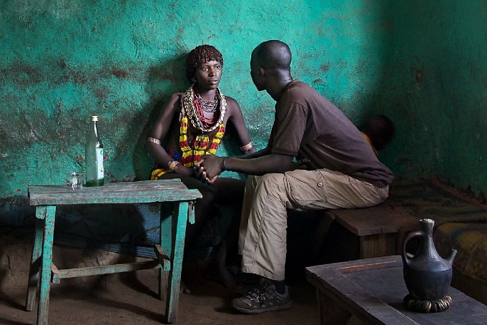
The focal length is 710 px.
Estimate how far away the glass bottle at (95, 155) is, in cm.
367.0
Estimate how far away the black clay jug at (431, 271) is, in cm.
224.8
